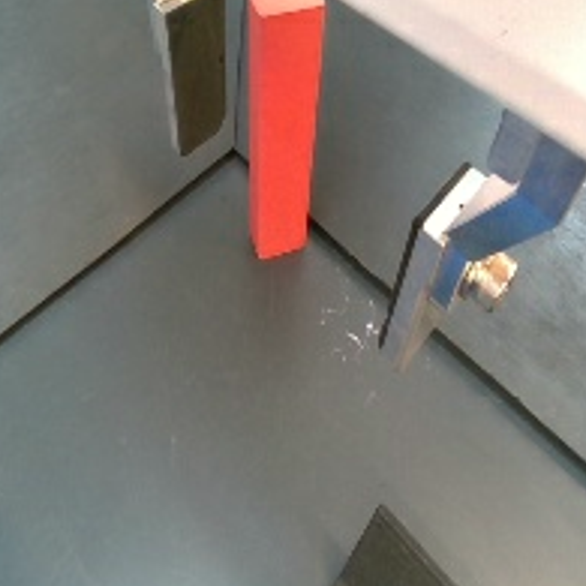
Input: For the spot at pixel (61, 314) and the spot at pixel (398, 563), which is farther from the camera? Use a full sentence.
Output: Out of the spot at pixel (61, 314) and the spot at pixel (398, 563), the one further from the camera is the spot at pixel (61, 314).
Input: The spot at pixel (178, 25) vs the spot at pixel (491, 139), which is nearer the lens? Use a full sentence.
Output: Depth-wise, of the spot at pixel (178, 25) and the spot at pixel (491, 139), the nearer is the spot at pixel (178, 25).
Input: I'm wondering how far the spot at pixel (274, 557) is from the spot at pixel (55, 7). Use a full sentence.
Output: Going straight from the spot at pixel (55, 7) to the spot at pixel (274, 557) covers 0.328 m.
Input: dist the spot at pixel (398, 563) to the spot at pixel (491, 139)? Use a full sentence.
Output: The distance from the spot at pixel (398, 563) to the spot at pixel (491, 139) is 0.221 m.
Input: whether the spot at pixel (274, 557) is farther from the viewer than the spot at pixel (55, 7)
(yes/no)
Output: No
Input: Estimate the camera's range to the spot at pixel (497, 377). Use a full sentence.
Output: Relative to the camera, the spot at pixel (497, 377) sits at a depth of 0.325 m.
